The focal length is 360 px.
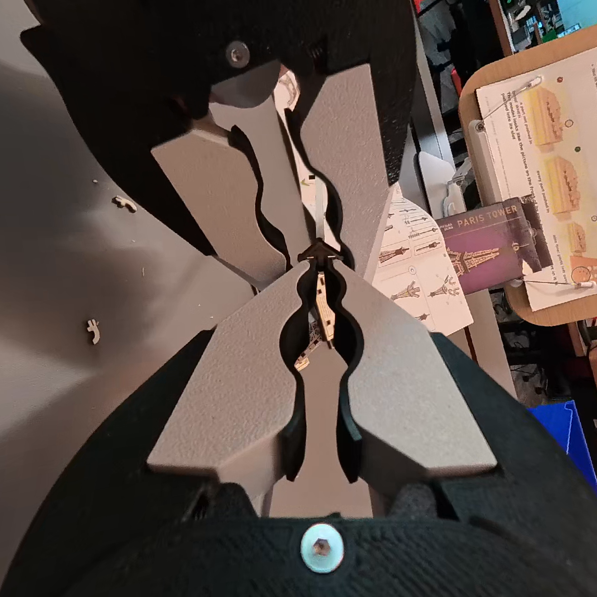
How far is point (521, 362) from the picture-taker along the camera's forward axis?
1.921 m

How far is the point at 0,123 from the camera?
0.180 m

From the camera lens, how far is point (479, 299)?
62.1 centimetres

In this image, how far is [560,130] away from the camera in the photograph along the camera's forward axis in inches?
16.48

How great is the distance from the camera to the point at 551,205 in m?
0.428

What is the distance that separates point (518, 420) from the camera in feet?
0.226

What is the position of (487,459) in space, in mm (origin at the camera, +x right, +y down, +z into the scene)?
(34, 29, 63)

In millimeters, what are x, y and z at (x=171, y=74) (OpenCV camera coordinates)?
(-31, -56, 93)

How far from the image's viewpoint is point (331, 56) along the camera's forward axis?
9.7cm

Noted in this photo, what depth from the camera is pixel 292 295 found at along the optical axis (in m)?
0.109

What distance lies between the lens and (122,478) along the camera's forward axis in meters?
0.064
